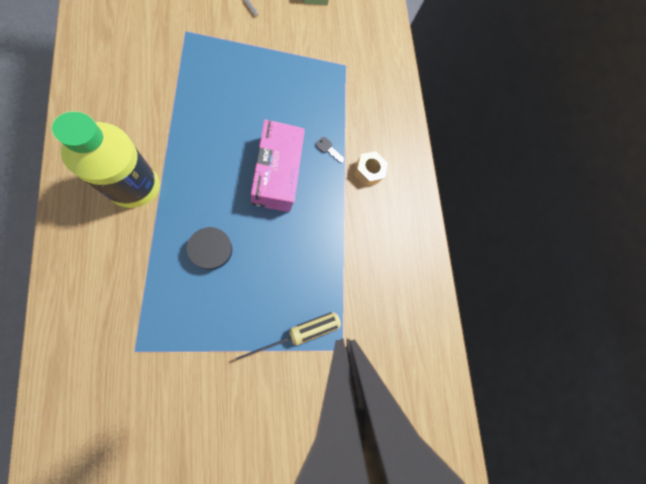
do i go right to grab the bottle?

No.

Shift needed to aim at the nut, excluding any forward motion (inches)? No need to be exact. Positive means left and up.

[-3, 4]

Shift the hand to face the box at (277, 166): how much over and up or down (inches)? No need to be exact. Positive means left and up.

[2, 3]

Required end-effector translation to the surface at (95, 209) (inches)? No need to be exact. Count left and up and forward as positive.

[10, 1, 9]

